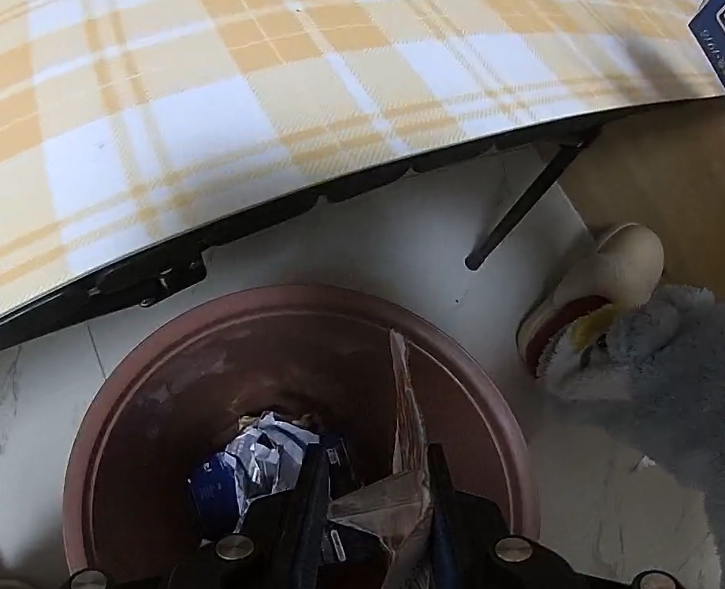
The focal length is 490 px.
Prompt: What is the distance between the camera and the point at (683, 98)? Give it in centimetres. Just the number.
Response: 18.0

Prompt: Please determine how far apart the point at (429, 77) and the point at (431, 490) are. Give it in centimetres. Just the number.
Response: 11.2

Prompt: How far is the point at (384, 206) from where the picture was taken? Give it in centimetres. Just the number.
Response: 71.0

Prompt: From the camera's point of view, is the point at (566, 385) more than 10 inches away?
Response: yes

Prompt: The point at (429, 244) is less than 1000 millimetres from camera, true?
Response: yes

